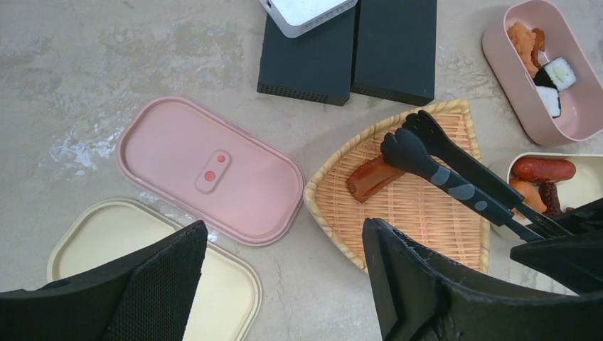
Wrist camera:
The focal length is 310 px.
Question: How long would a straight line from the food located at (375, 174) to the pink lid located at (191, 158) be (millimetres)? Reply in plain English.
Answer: distance from the food located at (375, 174) to the pink lid located at (191, 158) is roughly 188 millimetres

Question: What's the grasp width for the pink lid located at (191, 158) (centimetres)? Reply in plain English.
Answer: To grasp the pink lid located at (191, 158), the gripper must open about 10.0 centimetres.

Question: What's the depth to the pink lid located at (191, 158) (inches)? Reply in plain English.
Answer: Measured from the camera, the pink lid located at (191, 158) is 12.1 inches away.

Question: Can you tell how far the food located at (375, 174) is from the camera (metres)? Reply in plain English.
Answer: The range from the camera to the food located at (375, 174) is 0.313 metres.

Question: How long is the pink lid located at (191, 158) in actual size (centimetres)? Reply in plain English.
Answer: Taking its longest dimension, the pink lid located at (191, 158) measures about 18.7 centimetres.

